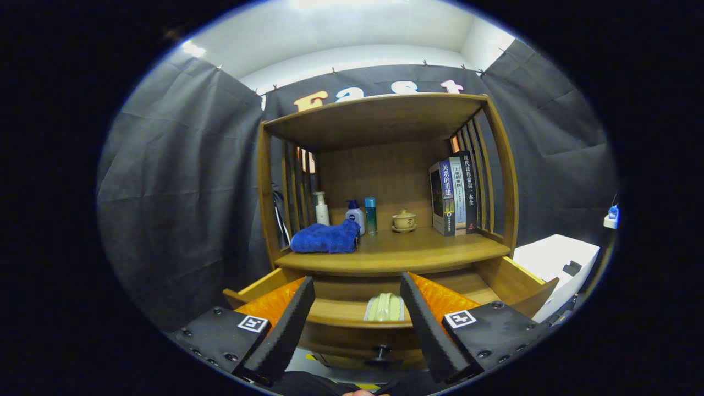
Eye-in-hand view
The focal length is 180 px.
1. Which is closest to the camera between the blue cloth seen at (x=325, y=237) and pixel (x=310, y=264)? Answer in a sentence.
That's pixel (x=310, y=264).
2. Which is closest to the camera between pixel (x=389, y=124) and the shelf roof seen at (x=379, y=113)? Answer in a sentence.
That's the shelf roof seen at (x=379, y=113).
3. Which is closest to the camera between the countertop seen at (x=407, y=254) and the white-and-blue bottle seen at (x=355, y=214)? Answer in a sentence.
That's the countertop.
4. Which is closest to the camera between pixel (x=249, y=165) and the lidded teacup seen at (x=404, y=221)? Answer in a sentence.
That's the lidded teacup seen at (x=404, y=221).
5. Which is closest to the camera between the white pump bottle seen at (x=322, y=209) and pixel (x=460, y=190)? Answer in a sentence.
That's pixel (x=460, y=190).
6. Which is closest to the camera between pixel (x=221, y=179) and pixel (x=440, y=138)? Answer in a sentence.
That's pixel (x=440, y=138).
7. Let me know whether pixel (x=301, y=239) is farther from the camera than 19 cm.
Yes.
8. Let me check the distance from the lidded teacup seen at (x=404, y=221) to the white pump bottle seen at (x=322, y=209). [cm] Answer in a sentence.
My estimate is 29.2 cm.
